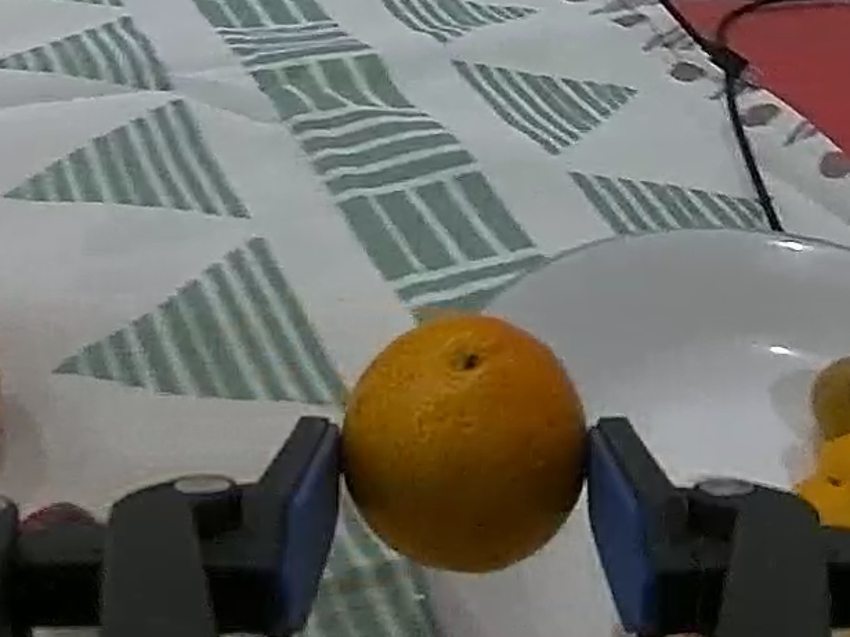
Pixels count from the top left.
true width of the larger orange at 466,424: 3 cm
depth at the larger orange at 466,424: 13 cm
